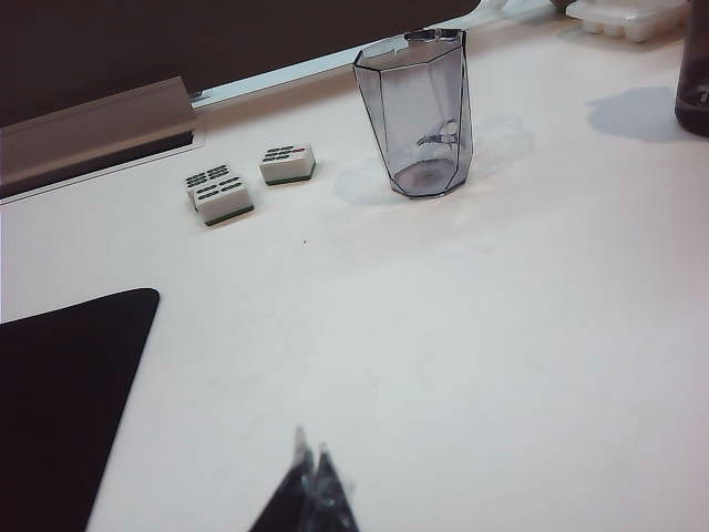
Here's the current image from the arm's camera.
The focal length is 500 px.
How far back from the lens is the surface at <358, 415>?
(a) 24.2 centimetres
(b) 48.9 centimetres
-> a
Depth to the surface at <606, 326>, please.
(a) 25.3 centimetres
(b) 5.5 centimetres
(c) 11.8 centimetres
-> a
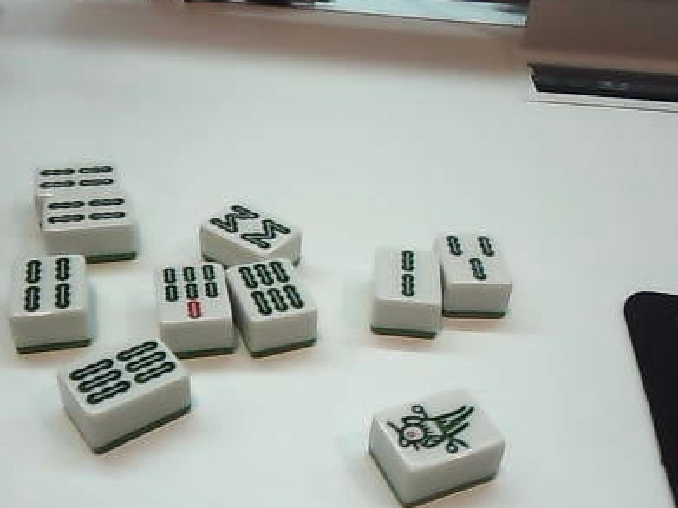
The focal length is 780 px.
How far back from the lens is the loose tiles located at <125, 392>?
(a) 86.3 centimetres
(b) 51.2 centimetres
(c) 30.4 centimetres
-> c
Depth to the surface at <122, 422>, please.
(a) 168.3 centimetres
(b) 95.2 centimetres
(c) 53.8 centimetres
(d) 30.4 centimetres
-> d
